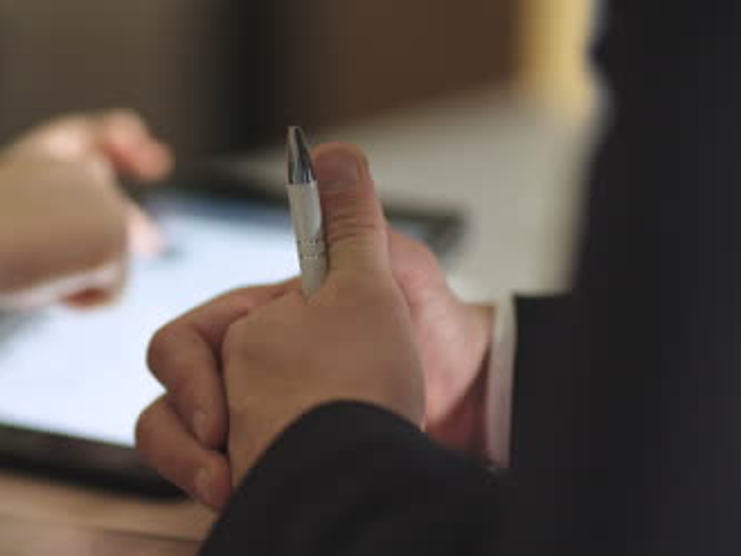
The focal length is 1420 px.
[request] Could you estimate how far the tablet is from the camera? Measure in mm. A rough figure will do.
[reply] around 591mm
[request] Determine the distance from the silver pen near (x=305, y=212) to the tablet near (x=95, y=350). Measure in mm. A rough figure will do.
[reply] around 179mm
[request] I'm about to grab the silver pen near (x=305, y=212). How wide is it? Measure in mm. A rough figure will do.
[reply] around 8mm
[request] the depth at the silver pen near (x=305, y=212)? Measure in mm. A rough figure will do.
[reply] around 439mm
